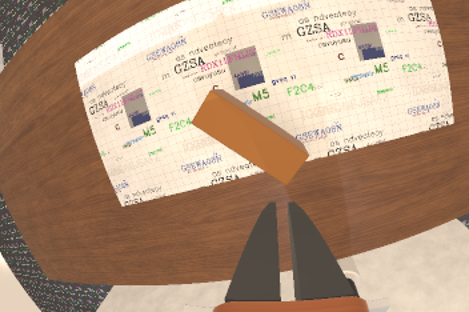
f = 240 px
(1) What's the spacing between the jaw tips and the block? Tell me briefly.
Solution: Distance from the claw tips to the block is estimated at 10.4 cm.
